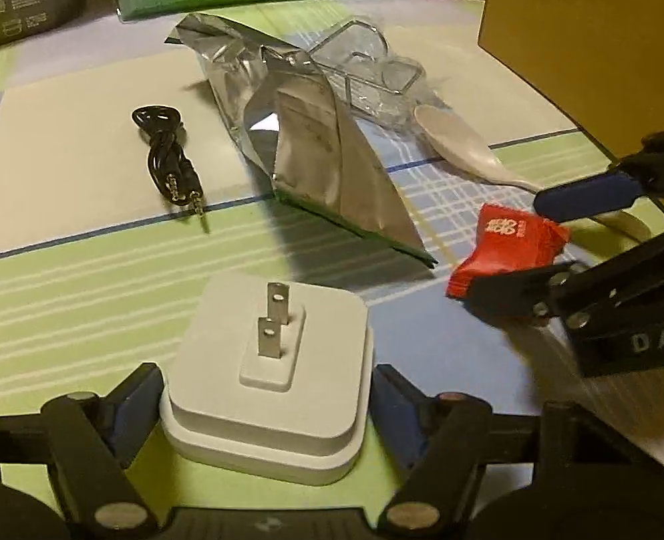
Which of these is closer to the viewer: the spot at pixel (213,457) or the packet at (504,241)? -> Weighing the spot at pixel (213,457) against the packet at (504,241) for camera distance, the nearer is the spot at pixel (213,457).
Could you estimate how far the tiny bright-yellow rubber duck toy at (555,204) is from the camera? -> I can't spot any tiny bright-yellow rubber duck toy.
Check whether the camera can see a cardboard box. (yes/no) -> yes
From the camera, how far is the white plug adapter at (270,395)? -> The white plug adapter at (270,395) is at a depth of 13 cm.
